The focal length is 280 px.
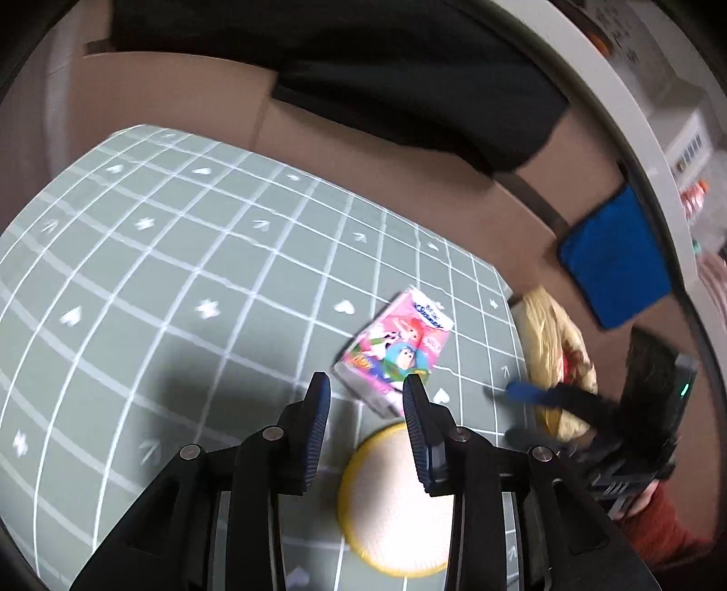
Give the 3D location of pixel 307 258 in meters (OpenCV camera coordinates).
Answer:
(-0.047, -0.041, 0.232)

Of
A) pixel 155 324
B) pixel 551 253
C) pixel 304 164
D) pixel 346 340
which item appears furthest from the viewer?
pixel 551 253

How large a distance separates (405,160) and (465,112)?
0.100 metres

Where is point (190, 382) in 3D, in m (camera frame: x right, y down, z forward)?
(-0.100, 0.043, 0.134)

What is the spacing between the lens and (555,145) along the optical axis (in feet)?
0.787

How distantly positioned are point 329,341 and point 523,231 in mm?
324

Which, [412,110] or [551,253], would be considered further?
[551,253]

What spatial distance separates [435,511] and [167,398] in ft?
0.612

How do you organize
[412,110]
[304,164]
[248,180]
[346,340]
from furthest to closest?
[304,164]
[248,180]
[412,110]
[346,340]

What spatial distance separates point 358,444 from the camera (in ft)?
0.535

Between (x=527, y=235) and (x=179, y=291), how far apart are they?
421mm

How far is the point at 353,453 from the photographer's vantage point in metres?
0.158

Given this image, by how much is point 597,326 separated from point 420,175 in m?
0.519

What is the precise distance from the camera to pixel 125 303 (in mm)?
133

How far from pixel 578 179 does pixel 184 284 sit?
1.478 ft

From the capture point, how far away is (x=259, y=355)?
0.166 m

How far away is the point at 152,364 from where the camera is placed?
0.416 feet

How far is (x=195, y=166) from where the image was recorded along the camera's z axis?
230 millimetres

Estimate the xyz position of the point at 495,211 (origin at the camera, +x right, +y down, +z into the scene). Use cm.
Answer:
(17.8, -12.9, 33.2)

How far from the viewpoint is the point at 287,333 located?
0.184m

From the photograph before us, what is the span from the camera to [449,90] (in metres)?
0.210

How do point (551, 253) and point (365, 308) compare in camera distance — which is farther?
point (551, 253)

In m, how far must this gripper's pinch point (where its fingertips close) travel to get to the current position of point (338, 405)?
0.053

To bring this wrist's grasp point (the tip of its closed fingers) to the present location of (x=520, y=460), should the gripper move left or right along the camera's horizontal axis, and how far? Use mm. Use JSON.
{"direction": "right", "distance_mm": 47}

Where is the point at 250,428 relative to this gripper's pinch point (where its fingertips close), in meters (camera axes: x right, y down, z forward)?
(-0.064, 0.034, 0.008)

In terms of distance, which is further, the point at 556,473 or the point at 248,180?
the point at 248,180

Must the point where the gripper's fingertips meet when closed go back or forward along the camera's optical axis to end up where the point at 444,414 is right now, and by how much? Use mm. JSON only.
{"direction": "back", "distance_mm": 39}
